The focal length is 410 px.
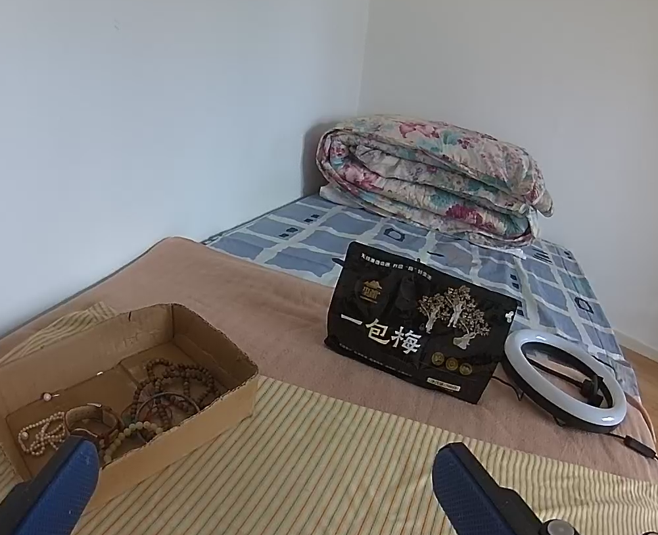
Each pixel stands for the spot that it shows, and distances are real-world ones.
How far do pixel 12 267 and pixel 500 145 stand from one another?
123.2cm

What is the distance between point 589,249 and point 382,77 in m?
1.116

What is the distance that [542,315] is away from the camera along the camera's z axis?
840 mm

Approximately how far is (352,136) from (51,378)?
3.466 ft

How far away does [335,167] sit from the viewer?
1.248m

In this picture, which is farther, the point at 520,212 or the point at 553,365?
the point at 520,212

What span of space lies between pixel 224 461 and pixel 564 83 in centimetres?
171.6

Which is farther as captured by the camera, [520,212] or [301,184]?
[301,184]

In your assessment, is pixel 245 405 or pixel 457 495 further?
pixel 245 405

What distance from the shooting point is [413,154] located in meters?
1.174

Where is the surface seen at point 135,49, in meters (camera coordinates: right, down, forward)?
(-0.294, -0.371, 0.539)

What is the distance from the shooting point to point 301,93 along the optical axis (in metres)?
1.137

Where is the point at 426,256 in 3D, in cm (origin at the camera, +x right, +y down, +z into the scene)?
(24.6, -3.0, 100.6)

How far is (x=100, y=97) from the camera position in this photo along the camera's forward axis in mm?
512

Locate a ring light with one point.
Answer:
(564,385)

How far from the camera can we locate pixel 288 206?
1212mm

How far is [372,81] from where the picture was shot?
1.586 m

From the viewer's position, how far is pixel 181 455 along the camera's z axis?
335 mm
